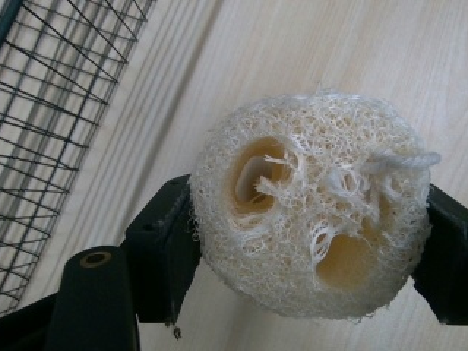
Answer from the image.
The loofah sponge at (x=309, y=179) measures 6.0 cm across.
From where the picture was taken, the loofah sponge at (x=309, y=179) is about 7.6 cm away.
